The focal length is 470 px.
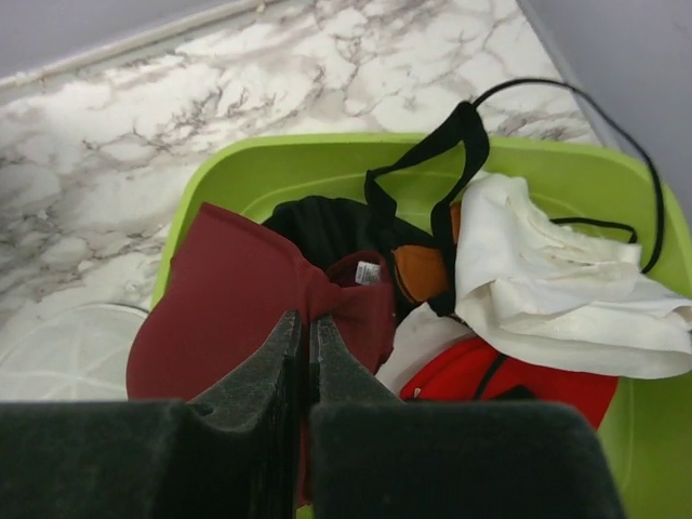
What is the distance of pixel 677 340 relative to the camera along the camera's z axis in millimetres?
262

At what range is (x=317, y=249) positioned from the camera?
0.351 metres

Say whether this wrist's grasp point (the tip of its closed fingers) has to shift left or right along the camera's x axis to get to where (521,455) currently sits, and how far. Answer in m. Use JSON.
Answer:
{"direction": "right", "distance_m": 0.024}

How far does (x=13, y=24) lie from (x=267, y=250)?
457 millimetres

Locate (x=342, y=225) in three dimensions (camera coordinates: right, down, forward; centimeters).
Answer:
(-0.3, -2.6, 35.8)

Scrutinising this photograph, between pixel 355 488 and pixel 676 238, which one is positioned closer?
pixel 355 488

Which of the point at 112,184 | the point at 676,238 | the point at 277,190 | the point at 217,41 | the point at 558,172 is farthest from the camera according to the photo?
the point at 217,41

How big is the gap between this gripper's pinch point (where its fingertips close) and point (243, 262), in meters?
0.055

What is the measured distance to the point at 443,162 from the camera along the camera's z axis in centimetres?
36.1

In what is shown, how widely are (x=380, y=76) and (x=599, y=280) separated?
0.926 feet

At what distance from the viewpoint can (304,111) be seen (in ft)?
1.487

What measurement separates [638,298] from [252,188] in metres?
0.281

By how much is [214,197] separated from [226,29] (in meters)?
0.234

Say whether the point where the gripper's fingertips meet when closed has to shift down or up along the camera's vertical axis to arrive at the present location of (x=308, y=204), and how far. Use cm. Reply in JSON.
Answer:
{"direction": "up", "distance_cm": 6.1}

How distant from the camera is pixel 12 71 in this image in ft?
1.600

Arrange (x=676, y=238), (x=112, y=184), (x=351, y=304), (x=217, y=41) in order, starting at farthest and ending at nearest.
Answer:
(x=217, y=41) → (x=112, y=184) → (x=676, y=238) → (x=351, y=304)

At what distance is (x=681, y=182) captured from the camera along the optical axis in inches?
16.19

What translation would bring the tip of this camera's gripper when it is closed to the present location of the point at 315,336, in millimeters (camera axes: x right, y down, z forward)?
(4, 1, -28)

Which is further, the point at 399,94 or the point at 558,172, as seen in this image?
the point at 399,94

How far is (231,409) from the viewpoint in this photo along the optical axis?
0.244 feet

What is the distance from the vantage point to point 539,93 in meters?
0.443

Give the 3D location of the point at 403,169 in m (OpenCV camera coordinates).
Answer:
(0.044, -0.069, 0.362)

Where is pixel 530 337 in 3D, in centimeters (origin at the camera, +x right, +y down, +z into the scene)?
(10.3, 4.4, 26.7)

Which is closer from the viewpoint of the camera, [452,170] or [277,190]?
[452,170]

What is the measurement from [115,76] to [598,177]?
1.530 ft

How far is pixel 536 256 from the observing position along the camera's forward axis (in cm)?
32.0

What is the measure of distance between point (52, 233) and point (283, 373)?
1.409 ft
